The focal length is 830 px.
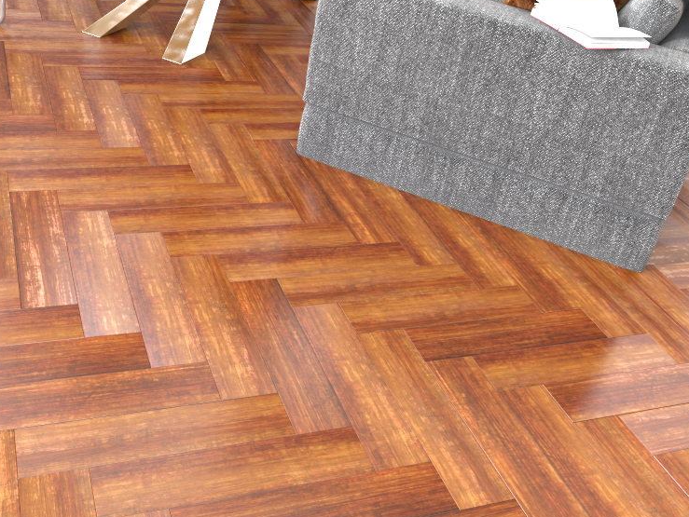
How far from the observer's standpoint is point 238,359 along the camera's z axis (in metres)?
1.98

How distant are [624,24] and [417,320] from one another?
3.78ft

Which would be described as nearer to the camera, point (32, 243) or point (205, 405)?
point (205, 405)

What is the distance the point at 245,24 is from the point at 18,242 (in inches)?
84.9

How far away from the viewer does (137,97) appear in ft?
10.3

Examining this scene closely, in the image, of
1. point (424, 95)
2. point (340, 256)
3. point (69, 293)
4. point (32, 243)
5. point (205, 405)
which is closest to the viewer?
point (205, 405)

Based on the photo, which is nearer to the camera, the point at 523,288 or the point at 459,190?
the point at 523,288

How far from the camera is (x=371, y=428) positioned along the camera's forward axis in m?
1.86

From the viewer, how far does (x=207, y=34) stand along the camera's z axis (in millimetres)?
3662

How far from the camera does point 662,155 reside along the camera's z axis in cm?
245

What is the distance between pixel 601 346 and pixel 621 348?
56 millimetres

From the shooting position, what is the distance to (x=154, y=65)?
341cm

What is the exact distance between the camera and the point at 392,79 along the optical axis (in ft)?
8.79

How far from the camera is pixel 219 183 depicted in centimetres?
268

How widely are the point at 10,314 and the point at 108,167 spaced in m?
0.80

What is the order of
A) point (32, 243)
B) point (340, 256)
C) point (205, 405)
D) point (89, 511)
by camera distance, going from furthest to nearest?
point (340, 256), point (32, 243), point (205, 405), point (89, 511)

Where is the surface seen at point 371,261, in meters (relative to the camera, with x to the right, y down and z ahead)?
(0.08, 0.01, 2.44)

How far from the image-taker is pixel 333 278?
234 centimetres

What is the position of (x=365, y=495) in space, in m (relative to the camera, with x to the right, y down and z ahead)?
(0.04, 0.49, 1.70)

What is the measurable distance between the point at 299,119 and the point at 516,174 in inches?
36.8

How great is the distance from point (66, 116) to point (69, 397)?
1.43 metres

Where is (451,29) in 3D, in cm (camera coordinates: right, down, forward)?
(33, -70, 253)

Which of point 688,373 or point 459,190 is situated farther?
point 459,190
